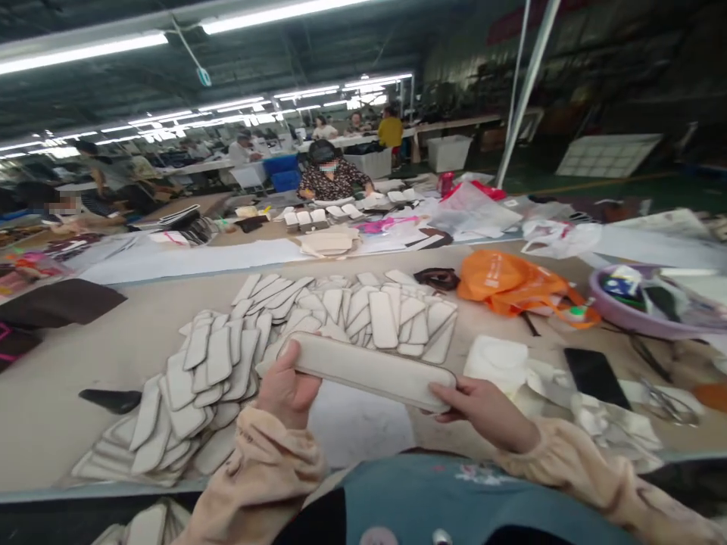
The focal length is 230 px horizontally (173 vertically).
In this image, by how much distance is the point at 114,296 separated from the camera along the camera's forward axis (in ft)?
3.597

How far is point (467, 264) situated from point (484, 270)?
6.1 centimetres

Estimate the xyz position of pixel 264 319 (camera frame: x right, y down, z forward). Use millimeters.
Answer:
(-327, 207, 752)

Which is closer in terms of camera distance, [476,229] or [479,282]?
[479,282]

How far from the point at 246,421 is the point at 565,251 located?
125.2 centimetres

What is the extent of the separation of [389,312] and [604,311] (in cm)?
58.2

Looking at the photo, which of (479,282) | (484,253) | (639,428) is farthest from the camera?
(484,253)

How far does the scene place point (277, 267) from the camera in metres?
1.126

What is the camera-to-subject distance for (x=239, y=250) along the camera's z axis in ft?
4.364

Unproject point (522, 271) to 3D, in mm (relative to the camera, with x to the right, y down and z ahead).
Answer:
(519, -2, 796)

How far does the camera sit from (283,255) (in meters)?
1.205

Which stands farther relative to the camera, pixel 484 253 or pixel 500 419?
pixel 484 253

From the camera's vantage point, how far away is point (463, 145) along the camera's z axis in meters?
4.306

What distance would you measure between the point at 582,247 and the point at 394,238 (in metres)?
0.762

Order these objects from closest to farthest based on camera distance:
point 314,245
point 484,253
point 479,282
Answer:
point 479,282 → point 484,253 → point 314,245

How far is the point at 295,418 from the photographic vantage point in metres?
0.267

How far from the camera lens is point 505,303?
0.710 meters

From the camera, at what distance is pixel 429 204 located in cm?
150.9

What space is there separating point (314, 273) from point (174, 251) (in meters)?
1.112

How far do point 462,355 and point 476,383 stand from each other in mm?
371

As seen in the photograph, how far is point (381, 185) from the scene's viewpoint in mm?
2343

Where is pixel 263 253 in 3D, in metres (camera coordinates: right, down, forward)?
(-0.541, -0.132, 1.249)

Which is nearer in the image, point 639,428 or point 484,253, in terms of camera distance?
point 639,428
